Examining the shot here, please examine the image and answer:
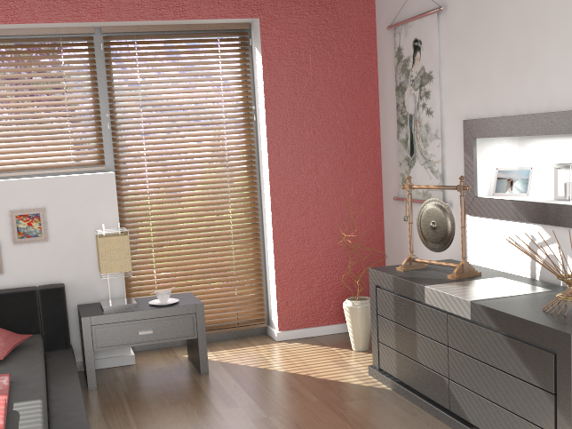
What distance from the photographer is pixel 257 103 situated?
528 cm

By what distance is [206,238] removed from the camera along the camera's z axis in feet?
17.3

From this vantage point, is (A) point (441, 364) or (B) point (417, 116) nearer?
(A) point (441, 364)

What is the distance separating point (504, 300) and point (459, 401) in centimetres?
52

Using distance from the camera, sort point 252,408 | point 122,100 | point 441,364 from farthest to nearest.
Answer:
point 122,100 > point 252,408 > point 441,364

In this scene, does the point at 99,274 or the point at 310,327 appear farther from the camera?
the point at 310,327

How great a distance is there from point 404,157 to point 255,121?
3.39 feet

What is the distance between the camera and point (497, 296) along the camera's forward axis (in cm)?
339

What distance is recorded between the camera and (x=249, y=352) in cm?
500

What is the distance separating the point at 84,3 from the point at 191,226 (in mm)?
1529

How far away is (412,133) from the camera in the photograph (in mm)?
4899

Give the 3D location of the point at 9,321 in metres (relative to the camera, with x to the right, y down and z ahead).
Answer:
(-1.59, 0.61, 4.45)

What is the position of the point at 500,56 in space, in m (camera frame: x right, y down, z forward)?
(1.05, -0.77, 3.99)

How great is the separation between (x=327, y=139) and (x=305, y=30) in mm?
713

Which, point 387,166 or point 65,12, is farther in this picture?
point 387,166

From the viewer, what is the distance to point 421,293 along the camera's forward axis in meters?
3.75

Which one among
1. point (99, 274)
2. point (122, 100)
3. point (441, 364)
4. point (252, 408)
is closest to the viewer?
point (441, 364)

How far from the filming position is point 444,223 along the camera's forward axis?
156 inches

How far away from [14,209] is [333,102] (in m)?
2.14

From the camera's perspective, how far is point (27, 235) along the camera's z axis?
4625 mm

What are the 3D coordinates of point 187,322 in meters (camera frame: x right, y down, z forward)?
(-0.57, 0.63, 4.51)

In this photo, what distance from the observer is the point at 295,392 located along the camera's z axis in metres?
4.14

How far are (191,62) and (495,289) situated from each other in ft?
8.48
